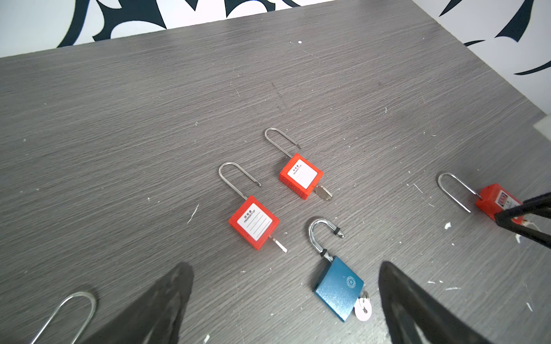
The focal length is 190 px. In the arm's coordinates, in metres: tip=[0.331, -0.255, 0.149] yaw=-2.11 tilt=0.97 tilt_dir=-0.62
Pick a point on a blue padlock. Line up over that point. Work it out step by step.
Blue padlock: pixel (339, 284)
Spot straight below the gripper: (266, 276)
Error right in the image: about 0.077 m
Error up in the image: about -0.008 m
Image right, in the arm's axes = (cos(yaw), sin(yaw)) = (cos(-2.11), sin(-2.11)) = (-0.513, -0.858)
Image up, in the arm's axes = (-sin(yaw), cos(yaw)) = (0.858, -0.513)
Move = error right * image right + error up * image up = 0.077 * (-0.513, -0.858) + (-0.008) * (0.858, -0.513) = (-0.046, -0.062) m
New position = tip + move = (0.331, -0.255) + (-0.046, -0.062) = (0.285, -0.317) m
Length of the move = sqrt((-0.046)^2 + (-0.062)^2) = 0.077 m
Already lined up (within 0.02 m)? 0.077 >= 0.02, so no
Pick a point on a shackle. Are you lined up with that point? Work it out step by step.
Shackle: pixel (322, 251)
Spot straight below the gripper: (266, 276)
Error right in the image: about 0.063 m
Error up in the image: about 0.024 m
Image right, in the arm's axes = (cos(yaw), sin(yaw)) = (cos(-2.11), sin(-2.11)) = (-0.513, -0.858)
Image up, in the arm's axes = (-sin(yaw), cos(yaw)) = (0.858, -0.513)
Move = error right * image right + error up * image up = 0.063 * (-0.513, -0.858) + 0.024 * (0.858, -0.513) = (-0.012, -0.066) m
New position = tip + move = (0.331, -0.255) + (-0.012, -0.066) = (0.319, -0.321) m
Length of the move = sqrt((-0.012)^2 + (-0.066)^2) = 0.067 m
Lined up (within 0.02 m)? 0.067 >= 0.02, so no
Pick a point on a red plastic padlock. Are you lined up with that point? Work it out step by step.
Red plastic padlock: pixel (496, 199)
Spot straight below the gripper: (266, 276)
Error right in the image: about 0.317 m
Error up in the image: about 0.084 m
Image right, in the arm's axes = (cos(yaw), sin(yaw)) = (cos(-2.11), sin(-2.11)) = (-0.513, -0.858)
Image up, in the arm's axes = (-sin(yaw), cos(yaw)) = (0.858, -0.513)
Move = error right * image right + error up * image up = 0.317 * (-0.513, -0.858) + 0.084 * (0.858, -0.513) = (-0.091, -0.315) m
New position = tip + move = (0.331, -0.255) + (-0.091, -0.315) = (0.240, -0.570) m
Length of the move = sqrt((-0.091)^2 + (-0.315)^2) = 0.328 m
Lined up (within 0.02 m)? 0.328 >= 0.02, so no
